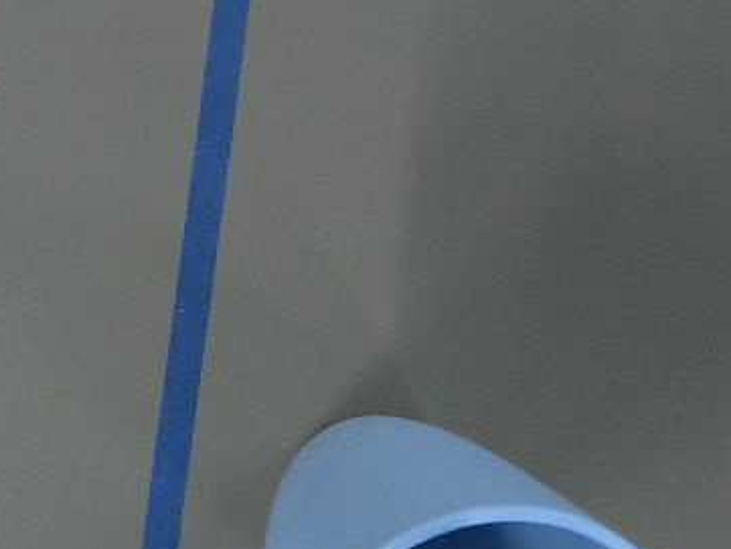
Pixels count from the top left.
Determine whether the spot at <181, 165> is located at a distance greater than 15 inches from the camera. Answer yes or no. Answer: No.
Roughly how far is the spot at <428, 515> from the spot at <590, 495> in the actual scene in inches? Answer: 5.0 inches.
The spot at <590, 495> — depth in inches? Answer: 11.4 inches.
